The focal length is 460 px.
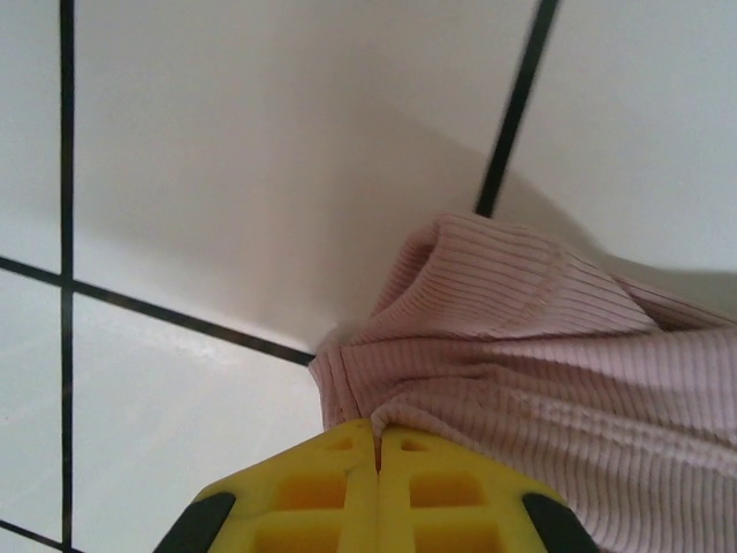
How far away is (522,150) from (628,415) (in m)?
0.058

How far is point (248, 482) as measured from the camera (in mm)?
68

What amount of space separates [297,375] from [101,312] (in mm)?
57

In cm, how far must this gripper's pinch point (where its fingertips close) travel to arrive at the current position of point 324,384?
2.1

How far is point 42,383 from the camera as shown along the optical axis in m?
0.135

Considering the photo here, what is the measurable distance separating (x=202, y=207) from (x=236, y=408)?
5.4 centimetres

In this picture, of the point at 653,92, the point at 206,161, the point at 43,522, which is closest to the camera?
the point at 653,92

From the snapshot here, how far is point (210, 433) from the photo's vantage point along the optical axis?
127 millimetres

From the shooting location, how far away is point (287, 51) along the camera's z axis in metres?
0.093

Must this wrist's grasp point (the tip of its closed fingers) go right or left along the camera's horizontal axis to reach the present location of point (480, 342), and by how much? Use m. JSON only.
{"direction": "right", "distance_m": 0.023}

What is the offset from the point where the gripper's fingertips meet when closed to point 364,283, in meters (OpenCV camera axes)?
(-0.002, -0.033, 0.010)

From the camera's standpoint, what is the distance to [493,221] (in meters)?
0.091

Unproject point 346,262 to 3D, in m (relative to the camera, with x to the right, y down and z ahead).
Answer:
(-0.005, -0.004, 0.103)

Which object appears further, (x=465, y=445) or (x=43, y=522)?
(x=43, y=522)

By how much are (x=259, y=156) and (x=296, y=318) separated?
3.9cm

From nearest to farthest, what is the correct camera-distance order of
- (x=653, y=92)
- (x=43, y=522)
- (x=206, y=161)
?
(x=653, y=92) < (x=206, y=161) < (x=43, y=522)

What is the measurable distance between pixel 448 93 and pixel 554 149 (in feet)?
0.076

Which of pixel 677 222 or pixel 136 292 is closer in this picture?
pixel 677 222

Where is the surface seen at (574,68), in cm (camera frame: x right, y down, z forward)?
(3.8, -3.9, 8.3)

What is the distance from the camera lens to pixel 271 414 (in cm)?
12.0

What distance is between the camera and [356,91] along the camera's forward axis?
3.64 inches

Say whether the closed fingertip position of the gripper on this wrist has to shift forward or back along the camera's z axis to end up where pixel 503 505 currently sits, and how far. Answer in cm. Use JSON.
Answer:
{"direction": "back", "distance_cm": 3.2}

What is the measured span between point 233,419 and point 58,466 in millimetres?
69

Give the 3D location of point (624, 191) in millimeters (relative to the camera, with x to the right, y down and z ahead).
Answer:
(50, -17, 88)

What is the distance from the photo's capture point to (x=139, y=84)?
0.101 m

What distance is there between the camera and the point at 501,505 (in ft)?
0.202

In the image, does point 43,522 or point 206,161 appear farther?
point 43,522
